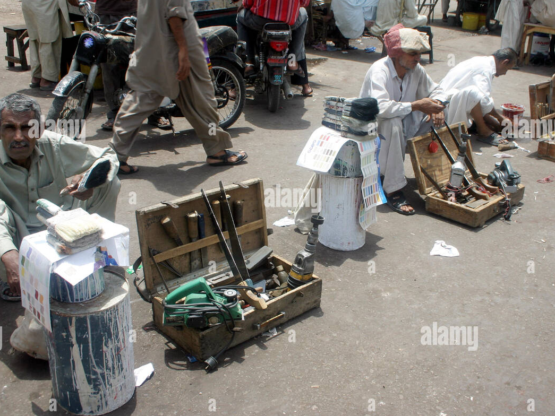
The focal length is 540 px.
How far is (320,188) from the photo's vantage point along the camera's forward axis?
14.3 ft

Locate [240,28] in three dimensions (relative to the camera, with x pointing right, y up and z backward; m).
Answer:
(-0.50, 2.44, -7.50)

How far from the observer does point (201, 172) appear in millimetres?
5536

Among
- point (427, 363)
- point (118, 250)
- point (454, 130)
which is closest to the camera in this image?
point (118, 250)

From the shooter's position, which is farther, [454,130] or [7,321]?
[454,130]

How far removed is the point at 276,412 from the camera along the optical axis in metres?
2.73

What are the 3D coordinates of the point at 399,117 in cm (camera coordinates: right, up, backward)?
(112, 83, -499)

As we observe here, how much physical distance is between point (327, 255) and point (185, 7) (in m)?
2.51

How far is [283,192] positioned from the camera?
523 cm

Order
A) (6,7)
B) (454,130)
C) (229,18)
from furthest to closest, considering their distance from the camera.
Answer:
1. (6,7)
2. (229,18)
3. (454,130)

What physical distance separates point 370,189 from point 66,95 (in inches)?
135

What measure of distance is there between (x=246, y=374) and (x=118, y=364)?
0.71 m

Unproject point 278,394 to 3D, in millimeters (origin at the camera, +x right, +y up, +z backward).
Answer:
(6, -986, -2849)

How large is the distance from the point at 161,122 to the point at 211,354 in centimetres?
405

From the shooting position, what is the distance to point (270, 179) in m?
5.46

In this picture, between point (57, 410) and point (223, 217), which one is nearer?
point (57, 410)

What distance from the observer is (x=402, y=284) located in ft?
12.9

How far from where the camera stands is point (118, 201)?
4901mm

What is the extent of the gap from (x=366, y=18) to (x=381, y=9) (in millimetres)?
564

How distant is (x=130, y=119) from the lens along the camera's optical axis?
17.0ft

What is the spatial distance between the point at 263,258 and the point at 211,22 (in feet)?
16.7

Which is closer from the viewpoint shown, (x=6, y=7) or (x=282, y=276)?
(x=282, y=276)

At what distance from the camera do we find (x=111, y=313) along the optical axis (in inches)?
99.2
